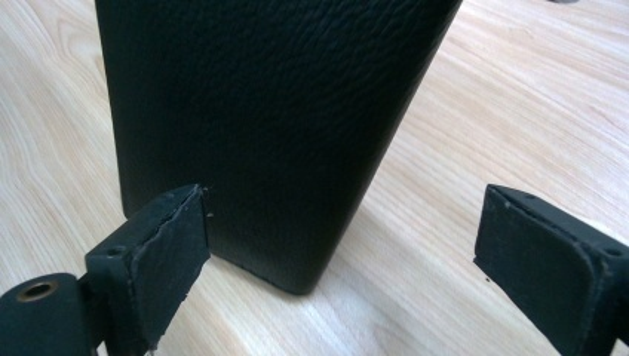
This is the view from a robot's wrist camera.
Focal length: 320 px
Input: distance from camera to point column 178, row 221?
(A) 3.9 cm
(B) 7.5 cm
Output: B
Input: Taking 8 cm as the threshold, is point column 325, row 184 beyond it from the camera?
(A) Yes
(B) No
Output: A
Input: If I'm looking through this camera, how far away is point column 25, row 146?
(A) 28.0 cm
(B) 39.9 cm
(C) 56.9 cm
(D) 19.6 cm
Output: D
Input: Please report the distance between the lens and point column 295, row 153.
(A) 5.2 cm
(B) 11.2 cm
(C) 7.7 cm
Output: B
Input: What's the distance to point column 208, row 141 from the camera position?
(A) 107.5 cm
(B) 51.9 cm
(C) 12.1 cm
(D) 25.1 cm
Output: C
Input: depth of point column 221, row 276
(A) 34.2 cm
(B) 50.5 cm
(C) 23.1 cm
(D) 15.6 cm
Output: D
